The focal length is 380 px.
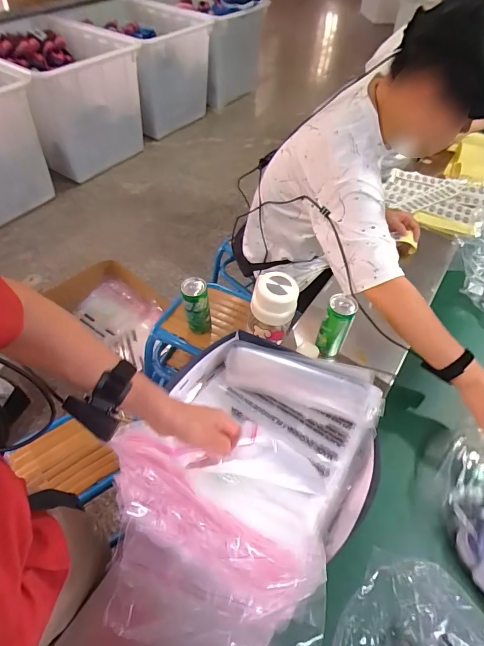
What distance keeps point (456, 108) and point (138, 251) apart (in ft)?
5.931

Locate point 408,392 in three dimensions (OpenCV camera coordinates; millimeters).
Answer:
(352, 147, 797)

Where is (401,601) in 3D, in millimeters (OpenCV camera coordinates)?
(205, 358, 484)

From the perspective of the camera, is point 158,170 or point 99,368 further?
point 158,170

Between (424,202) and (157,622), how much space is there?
3.878 ft

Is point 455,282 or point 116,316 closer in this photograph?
point 455,282

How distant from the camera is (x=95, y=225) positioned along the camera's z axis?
228.5 cm

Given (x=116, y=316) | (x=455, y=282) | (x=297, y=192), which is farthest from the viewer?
(x=116, y=316)

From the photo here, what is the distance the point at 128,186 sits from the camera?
7.607 feet

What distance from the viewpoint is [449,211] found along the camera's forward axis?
44.13 inches

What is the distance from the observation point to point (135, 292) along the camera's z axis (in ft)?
5.396

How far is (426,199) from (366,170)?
51.8cm

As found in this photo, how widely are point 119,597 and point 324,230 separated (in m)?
0.727

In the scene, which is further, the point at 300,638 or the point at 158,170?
the point at 158,170

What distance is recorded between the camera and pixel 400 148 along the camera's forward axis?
1395 millimetres

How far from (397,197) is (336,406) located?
819mm

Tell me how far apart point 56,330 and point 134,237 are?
1908mm

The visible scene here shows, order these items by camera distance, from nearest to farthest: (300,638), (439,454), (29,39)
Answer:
(300,638) < (439,454) < (29,39)

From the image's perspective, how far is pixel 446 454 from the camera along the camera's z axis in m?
0.670

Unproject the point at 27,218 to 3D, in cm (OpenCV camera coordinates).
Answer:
(-130.6, -63.2, 228.7)

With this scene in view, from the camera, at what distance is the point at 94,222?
227.6cm

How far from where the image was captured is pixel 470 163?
49.76 inches

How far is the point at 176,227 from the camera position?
2.133m
